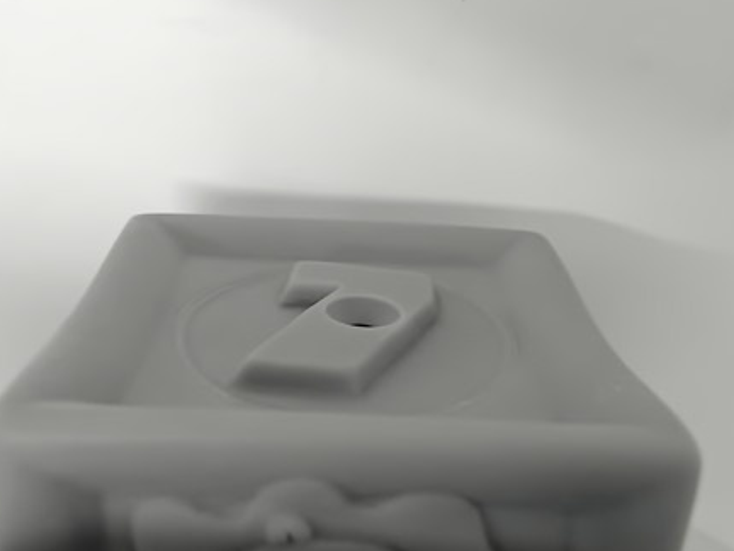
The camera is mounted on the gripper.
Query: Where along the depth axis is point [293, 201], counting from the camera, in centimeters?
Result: 12.5cm
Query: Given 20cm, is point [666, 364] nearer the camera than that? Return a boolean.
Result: True
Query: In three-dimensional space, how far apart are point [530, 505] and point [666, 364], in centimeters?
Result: 7.0cm
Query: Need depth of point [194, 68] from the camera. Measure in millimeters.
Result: 119mm
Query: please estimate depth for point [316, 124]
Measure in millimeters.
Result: 122mm
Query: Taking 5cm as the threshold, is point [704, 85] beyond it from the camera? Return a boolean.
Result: True
